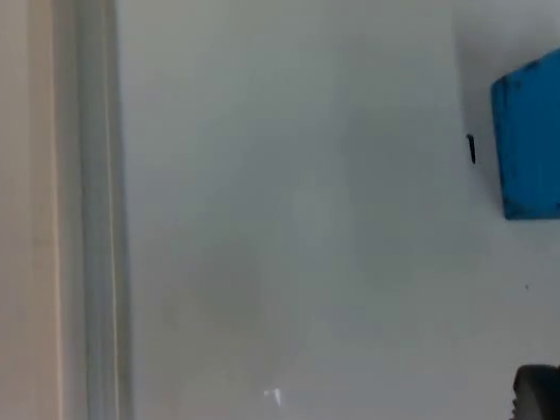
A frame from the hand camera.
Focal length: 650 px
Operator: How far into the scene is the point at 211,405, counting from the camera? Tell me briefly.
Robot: Approximately 7.1 inches.
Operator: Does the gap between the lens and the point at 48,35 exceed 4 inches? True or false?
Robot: true
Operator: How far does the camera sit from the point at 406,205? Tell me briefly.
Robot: Roughly 8.7 inches.
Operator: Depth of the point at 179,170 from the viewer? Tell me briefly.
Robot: The point at 179,170 sits about 7.5 inches away.
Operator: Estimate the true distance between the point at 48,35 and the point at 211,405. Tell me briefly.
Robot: The distance is about 4.4 inches.
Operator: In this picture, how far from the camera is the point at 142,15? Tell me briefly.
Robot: The camera is 7.6 inches from the point at 142,15.
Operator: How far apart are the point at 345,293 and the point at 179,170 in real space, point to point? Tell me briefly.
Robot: Best guess: 2.5 inches.
